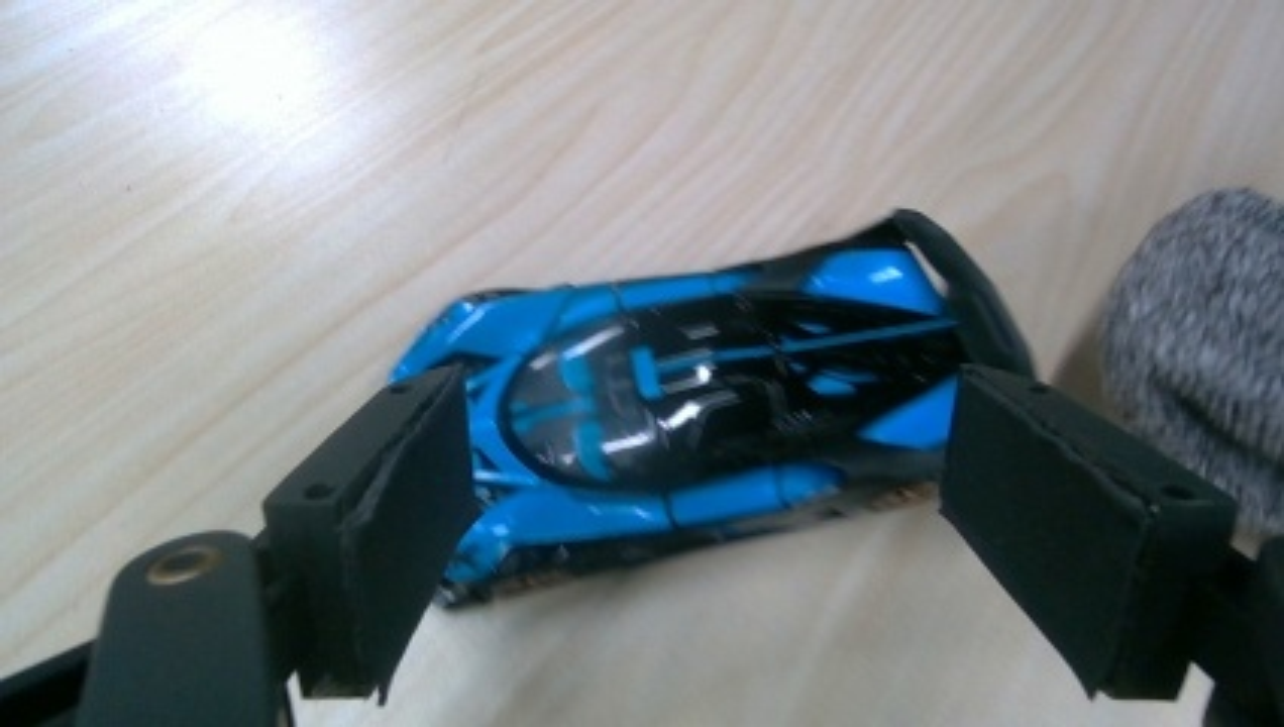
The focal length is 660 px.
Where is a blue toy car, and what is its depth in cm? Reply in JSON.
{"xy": [710, 404], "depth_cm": 14.4}
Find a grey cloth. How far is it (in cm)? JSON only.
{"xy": [1164, 395], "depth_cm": 14.6}
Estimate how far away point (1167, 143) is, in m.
0.24
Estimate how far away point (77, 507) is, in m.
0.15
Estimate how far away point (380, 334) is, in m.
0.18
